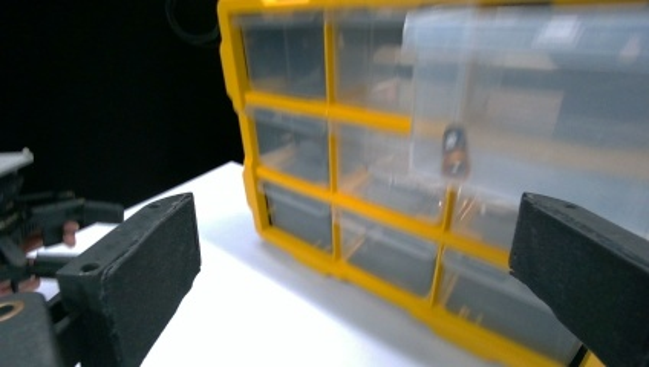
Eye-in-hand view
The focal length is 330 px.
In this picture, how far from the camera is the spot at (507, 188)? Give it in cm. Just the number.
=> 15.5
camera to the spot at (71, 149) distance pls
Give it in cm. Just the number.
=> 114.7
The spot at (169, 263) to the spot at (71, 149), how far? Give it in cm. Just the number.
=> 136.6
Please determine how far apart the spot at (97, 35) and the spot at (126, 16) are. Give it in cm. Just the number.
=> 13.5
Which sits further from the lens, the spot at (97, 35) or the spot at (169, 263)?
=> spot at (97, 35)
